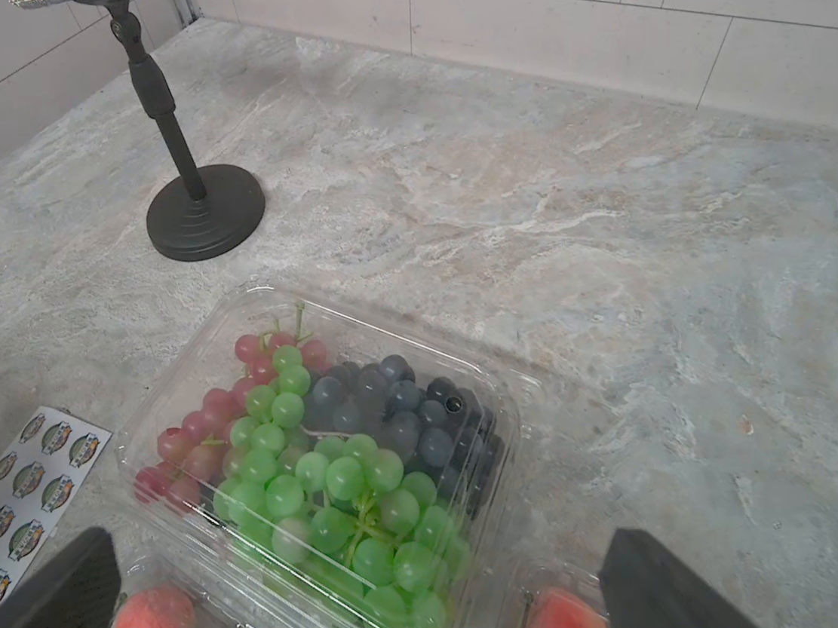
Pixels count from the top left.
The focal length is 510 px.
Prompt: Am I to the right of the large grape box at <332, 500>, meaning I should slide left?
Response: Yes.

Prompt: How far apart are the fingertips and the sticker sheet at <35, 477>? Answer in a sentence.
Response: The gap is 0.357 meters.

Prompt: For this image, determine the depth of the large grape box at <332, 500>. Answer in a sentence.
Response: It's about 0.250 meters away.

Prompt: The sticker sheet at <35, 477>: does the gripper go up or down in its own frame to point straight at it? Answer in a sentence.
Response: Shift down.

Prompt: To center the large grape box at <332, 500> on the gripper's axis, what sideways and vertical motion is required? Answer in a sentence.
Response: Go 0.014 meters left and 0.121 meters down.

